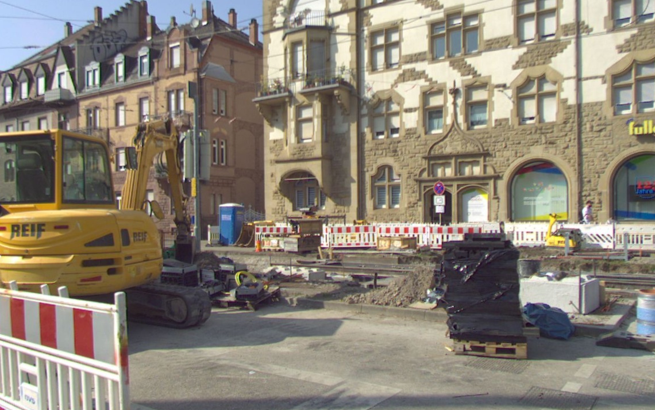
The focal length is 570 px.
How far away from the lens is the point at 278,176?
3346cm

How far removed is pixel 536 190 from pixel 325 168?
36.3 feet

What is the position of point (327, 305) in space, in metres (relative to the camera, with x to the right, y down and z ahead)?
(-0.01, 1.51, 8.89)

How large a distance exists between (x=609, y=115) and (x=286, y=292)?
20784 millimetres

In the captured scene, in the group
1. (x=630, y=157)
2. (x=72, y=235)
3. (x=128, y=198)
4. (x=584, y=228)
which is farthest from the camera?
(x=630, y=157)

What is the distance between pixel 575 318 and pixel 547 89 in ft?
72.8

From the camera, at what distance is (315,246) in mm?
20587

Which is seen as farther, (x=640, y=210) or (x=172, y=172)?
(x=640, y=210)

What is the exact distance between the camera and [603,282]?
326 inches

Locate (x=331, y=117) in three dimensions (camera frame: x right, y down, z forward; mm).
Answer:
(191, -4819, 32744)

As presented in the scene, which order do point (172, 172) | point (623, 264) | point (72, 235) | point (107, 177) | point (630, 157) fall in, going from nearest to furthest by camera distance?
point (72, 235)
point (107, 177)
point (172, 172)
point (623, 264)
point (630, 157)

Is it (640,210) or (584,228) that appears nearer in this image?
(584,228)

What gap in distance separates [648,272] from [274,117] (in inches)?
940

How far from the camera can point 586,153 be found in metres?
25.9

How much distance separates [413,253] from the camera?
61.3 ft

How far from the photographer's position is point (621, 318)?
24.4ft

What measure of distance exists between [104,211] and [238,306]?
3326 mm

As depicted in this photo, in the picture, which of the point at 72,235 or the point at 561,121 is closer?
the point at 72,235

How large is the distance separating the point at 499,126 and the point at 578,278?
21.3 meters

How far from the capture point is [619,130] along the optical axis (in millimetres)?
25299

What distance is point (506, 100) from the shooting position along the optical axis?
2783 cm

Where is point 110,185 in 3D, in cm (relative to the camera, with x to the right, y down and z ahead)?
(-296, -26, 759)

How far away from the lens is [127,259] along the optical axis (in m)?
6.72
